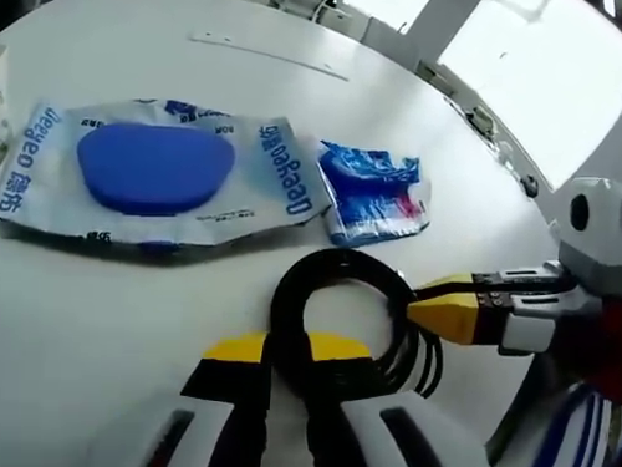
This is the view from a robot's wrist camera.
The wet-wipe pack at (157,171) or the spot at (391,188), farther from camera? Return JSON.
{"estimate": "spot at (391,188)"}
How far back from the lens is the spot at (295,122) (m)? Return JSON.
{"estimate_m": 0.248}
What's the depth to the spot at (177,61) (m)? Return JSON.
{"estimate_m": 0.222}
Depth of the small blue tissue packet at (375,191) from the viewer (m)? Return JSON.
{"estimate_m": 0.218}
